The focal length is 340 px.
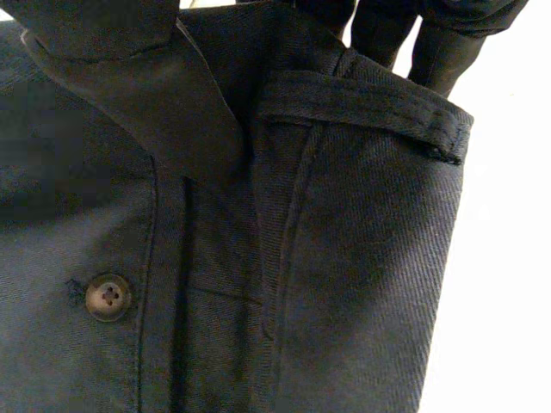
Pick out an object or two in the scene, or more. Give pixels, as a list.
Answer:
- button [110,297]

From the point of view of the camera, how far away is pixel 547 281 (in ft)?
1.867
